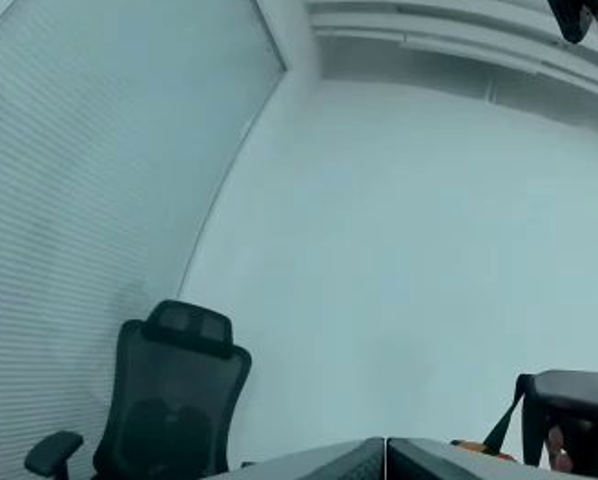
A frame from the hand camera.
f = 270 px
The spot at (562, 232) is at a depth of 98 centimetres.
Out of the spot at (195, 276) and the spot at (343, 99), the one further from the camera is the spot at (343, 99).
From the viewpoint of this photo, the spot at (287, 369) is 119 centimetres away.
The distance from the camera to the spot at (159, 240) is 120 centimetres.
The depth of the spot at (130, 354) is 97 centimetres.
